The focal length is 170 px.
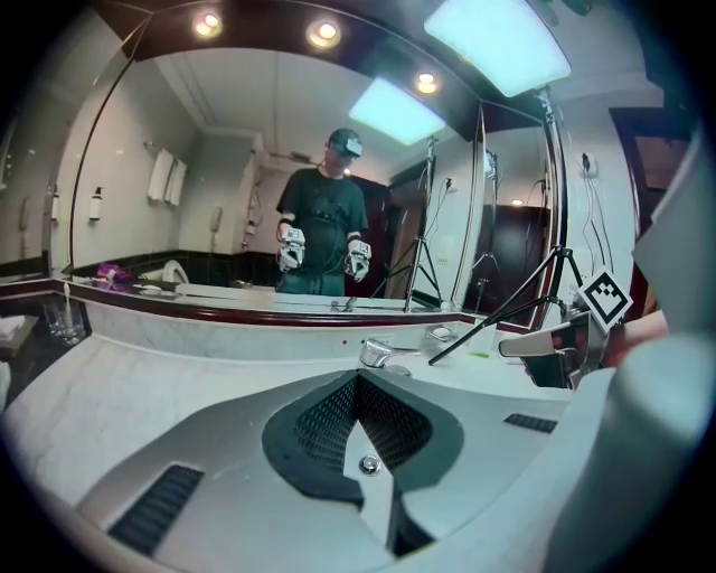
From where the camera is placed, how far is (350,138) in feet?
2.39

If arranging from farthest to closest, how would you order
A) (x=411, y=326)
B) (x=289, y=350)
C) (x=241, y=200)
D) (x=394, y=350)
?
(x=241, y=200), (x=411, y=326), (x=289, y=350), (x=394, y=350)

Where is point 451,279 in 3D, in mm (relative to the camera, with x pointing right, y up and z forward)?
(596, 30, 961)

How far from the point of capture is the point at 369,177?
1.86 m

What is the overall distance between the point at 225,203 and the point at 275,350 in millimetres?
1710

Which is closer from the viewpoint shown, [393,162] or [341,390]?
[341,390]

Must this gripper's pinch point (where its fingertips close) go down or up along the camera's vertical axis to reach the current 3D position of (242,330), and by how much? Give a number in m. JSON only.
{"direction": "down", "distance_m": 0.048}

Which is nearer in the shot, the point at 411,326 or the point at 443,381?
the point at 443,381

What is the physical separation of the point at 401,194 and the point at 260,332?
6.526 ft

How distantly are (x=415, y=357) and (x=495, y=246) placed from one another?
75.0 cm

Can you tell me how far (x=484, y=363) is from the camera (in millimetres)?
484

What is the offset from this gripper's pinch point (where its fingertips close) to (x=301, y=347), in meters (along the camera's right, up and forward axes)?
(-0.136, -0.099, 0.269)

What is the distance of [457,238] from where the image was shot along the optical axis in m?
0.95

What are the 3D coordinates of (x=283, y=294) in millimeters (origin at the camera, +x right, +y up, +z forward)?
(-388, -59, 871)

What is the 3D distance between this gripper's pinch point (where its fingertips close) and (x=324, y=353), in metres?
0.33

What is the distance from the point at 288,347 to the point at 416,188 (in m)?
1.90

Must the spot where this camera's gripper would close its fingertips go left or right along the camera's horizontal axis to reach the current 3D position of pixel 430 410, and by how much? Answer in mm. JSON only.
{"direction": "right", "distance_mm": 23}

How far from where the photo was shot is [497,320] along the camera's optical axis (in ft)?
1.23

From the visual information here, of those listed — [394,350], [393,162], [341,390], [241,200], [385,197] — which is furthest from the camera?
[385,197]

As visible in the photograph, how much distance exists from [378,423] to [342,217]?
97.9 cm

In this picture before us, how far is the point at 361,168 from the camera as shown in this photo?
1797 millimetres

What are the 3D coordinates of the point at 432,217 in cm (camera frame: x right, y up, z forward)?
(55.6, 48.0, 110.6)

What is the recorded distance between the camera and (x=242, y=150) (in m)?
1.24

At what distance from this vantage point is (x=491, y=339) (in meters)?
0.53

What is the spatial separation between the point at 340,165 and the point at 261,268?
1.71 meters

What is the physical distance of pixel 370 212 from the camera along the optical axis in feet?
6.32

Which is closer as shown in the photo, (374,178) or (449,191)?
(449,191)
